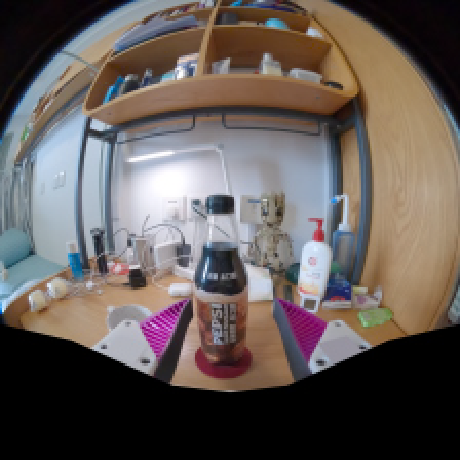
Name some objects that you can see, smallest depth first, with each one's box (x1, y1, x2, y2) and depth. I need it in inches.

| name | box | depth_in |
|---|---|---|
| black cylindrical bottle | [195, 195, 248, 363] | 6.7 |
| dark red coaster | [195, 347, 253, 378] | 8.3 |
| white cup | [107, 304, 152, 331] | 9.9 |
| blue box | [322, 279, 351, 308] | 14.5 |
| white pump bottle | [298, 218, 333, 312] | 14.7 |
| black power adapter | [129, 265, 146, 290] | 17.2 |
| black cylindrical bottle | [90, 228, 109, 275] | 17.5 |
| blue bottle | [331, 195, 355, 281] | 19.2 |
| metal robot figurine | [248, 193, 292, 273] | 19.3 |
| white desk lamp | [127, 144, 232, 195] | 19.8 |
| black power adapter | [177, 244, 191, 267] | 21.3 |

